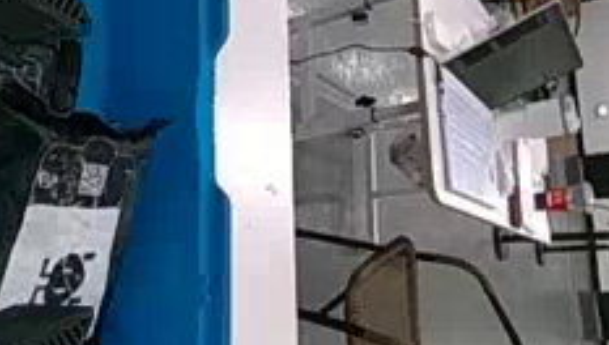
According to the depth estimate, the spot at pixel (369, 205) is two hundred twenty-five centimetres from the camera.
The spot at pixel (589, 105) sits seven hundred fifty-four centimetres from the camera.
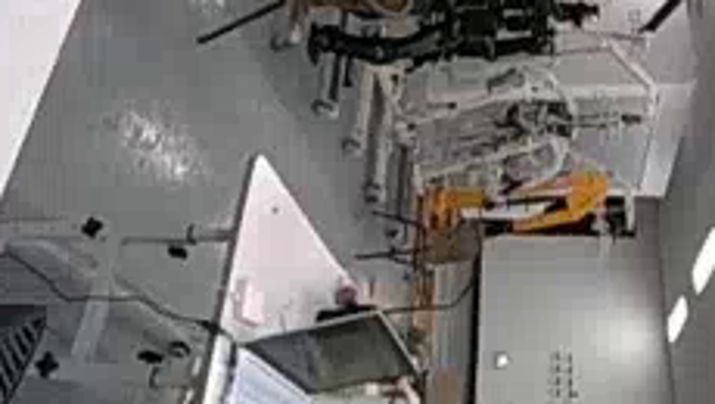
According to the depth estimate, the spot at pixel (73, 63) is one hundred seventy-two centimetres from the camera.
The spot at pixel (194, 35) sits two hundred thirty-three centimetres from the camera.
